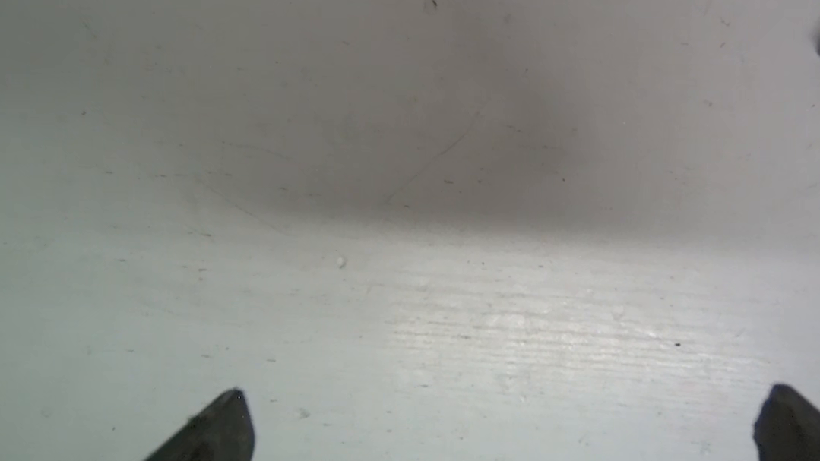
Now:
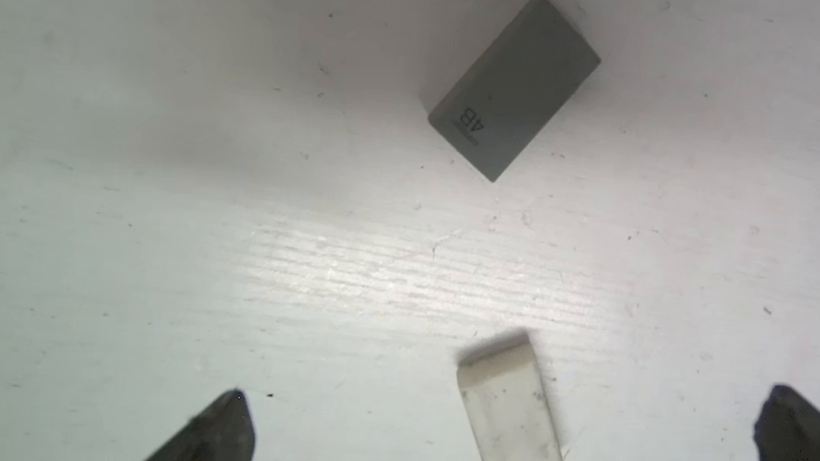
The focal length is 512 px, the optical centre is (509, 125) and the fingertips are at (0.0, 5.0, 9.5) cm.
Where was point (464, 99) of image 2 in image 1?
out of view
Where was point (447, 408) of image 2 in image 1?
out of view
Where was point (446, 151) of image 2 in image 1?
out of view
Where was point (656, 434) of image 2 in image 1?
out of view
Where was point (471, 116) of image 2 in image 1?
out of view
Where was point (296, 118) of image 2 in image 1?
[701, 69]
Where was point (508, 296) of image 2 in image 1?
out of view
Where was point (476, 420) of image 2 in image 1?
out of view
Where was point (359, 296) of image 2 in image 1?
[758, 240]
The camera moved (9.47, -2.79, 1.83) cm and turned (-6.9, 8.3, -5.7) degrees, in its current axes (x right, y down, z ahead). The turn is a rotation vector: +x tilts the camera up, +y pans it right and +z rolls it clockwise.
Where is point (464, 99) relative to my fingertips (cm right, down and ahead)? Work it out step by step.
Match in image 1: out of view, so can't triangulate
Estimated depth ≈ 13.6 cm
Right of the camera = (x - centre x) * depth / focal length = (464 - 509) * 13.6 / 512 = -1.2 cm
Down from the camera = (y - centre y) * depth / focal length = (99 - 125) * 13.6 / 512 = -0.7 cm
From the fingertips = (right, down, depth) - fingertips = (-1.2, -0.7, 13.6) - (0.0, 5.0, 9.5) = (-1.2, -5.7, 4.1) cm
Between the fingers? no
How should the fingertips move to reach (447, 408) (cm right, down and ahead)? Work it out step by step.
Match in image 1: out of view, so can't triangulate
Estimated depth ≈ 16.5 cm
Right of the camera ≈ -2.0 cm
Down from the camera ≈ 8.6 cm
From the fingertips = (right, down, depth) - fingertips = (-2.0, 8.6, 16.5) - (0.0, 5.0, 9.5) = (-2.0, 3.6, 7.0) cm
Between the fingers? no
